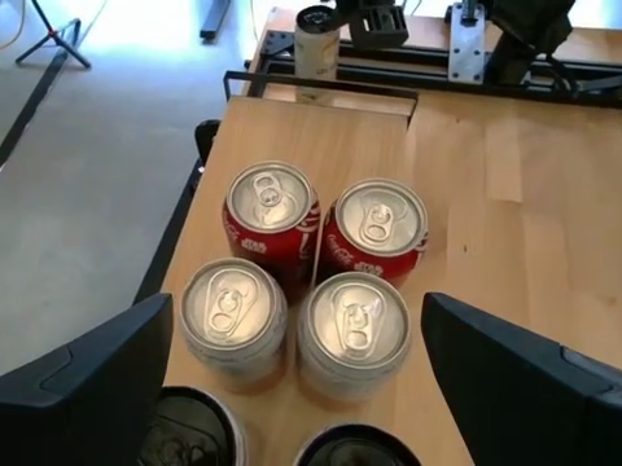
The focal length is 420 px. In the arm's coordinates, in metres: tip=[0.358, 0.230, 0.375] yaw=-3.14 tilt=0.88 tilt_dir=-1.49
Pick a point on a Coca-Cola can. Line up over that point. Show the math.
Coca-Cola can: pixel (375, 233)
Spot straight below the gripper: (300, 419)
Gap right in the picture ≈ 0.049 m
Gap up in the picture ≈ 0.086 m
Picture right, in the arm's axes = (cos(yaw), sin(yaw)) = (cos(-3.14), sin(-3.14)) = (-1.000, -0.002)
Picture up, in the arm's axes = (-sin(yaw), cos(yaw)) = (0.002, -1.000)
Move = gap right × picture right + gap up × picture up = 0.049 × (-1.000, -0.002) + 0.086 × (0.002, -1.000) = (-0.049, -0.086) m
New position = tip + move = (0.358, 0.230) + (-0.049, -0.086) = (0.309, 0.144) m
Distance to move = √((-0.049)² + (-0.086)²) = 0.099 m
Already lined up (within 0.02 m)? 0.099 ≥ 0.02, so no
